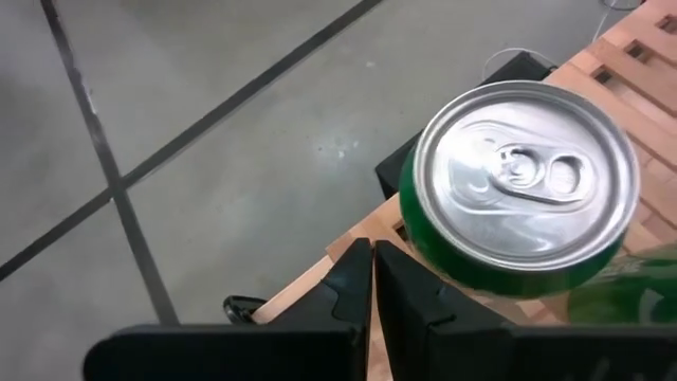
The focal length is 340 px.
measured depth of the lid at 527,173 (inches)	3.6
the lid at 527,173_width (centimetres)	5.6
